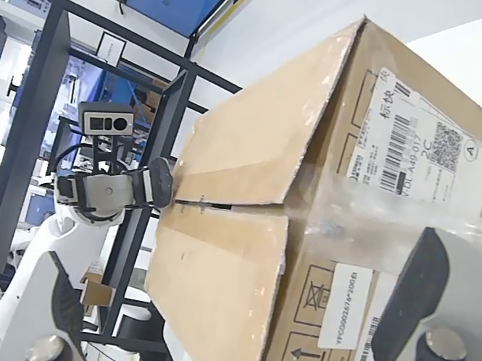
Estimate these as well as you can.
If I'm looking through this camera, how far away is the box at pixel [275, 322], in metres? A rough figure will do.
0.19

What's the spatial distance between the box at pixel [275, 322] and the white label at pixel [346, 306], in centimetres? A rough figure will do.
5

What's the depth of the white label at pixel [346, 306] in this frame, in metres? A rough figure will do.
0.21

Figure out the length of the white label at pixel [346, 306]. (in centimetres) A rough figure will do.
5

